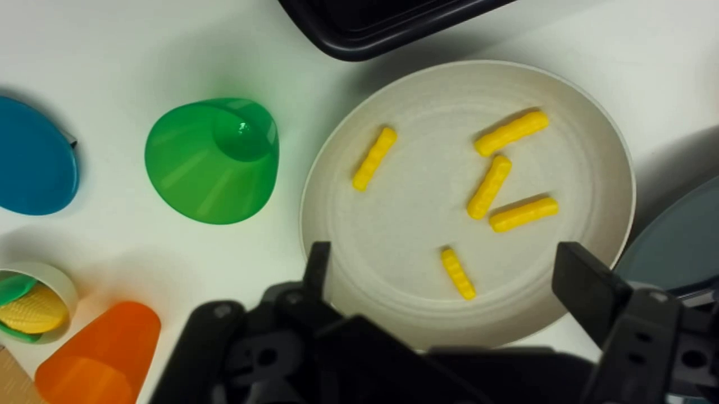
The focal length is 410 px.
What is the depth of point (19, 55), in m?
0.291
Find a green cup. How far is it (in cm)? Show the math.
Pixel: (213, 143)
Edges: (145, 161), (278, 161)
Apparent size = 278 - 145 = 133 px
Real size ≈ 8.6 cm
Distance = focal length × real size / apparent size = 410 × 8.6 / 133 = 26.5 cm
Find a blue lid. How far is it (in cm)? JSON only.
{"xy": [38, 166], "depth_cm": 32.0}
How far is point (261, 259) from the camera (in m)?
0.369
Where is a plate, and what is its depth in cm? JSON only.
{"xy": [388, 225], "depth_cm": 34.8}
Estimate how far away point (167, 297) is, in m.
0.388
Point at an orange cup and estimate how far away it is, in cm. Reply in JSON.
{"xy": [93, 372], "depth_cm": 32.6}
